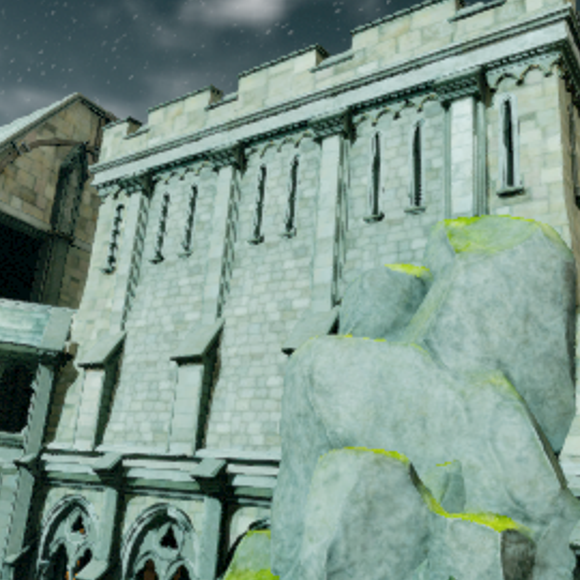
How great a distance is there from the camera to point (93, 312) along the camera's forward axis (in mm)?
19925

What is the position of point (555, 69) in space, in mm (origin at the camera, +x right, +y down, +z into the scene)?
(5220, -4435, 14773)

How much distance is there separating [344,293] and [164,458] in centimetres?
568

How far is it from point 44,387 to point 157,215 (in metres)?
5.95

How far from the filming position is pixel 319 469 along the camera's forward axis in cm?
1125

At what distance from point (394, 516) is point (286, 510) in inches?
121

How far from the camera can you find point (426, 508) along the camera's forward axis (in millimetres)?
10555

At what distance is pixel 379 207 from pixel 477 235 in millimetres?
2861

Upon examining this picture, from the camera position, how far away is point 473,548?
10058mm

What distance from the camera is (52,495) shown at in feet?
59.1

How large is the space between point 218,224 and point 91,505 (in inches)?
315

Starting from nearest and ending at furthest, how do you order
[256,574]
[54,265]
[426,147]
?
[256,574], [426,147], [54,265]

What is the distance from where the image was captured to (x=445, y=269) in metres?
13.4

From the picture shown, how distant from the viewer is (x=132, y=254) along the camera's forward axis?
19.6 m

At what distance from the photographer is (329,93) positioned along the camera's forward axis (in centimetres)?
1735

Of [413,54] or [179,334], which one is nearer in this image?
[413,54]

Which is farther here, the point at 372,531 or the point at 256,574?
the point at 256,574

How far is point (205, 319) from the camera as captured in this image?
17237mm

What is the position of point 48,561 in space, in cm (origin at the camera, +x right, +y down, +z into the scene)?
(-648, 726, 1761)

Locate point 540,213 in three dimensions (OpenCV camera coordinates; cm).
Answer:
(466, -146, 1393)

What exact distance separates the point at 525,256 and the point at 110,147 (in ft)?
46.3

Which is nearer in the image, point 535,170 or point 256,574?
point 256,574

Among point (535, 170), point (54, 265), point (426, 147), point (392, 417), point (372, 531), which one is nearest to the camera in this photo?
point (372, 531)
